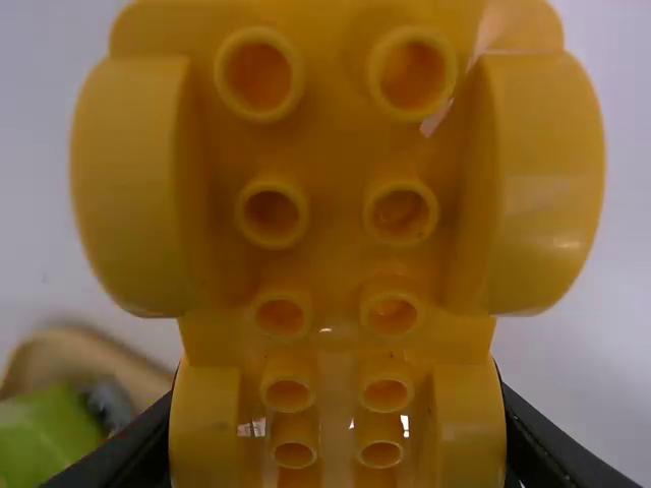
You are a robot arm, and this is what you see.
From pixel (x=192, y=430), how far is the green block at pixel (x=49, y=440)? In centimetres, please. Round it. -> About 18 cm, straight-line.
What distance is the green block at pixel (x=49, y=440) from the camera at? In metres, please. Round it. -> Approximately 0.19 m.
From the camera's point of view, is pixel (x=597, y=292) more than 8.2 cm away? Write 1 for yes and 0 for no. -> 1
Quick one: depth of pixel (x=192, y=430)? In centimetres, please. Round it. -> It's 7 cm away.
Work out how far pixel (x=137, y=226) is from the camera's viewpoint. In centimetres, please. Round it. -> Roughly 5 cm from the viewpoint.
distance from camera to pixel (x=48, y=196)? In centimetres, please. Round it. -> Looks like 19 cm.
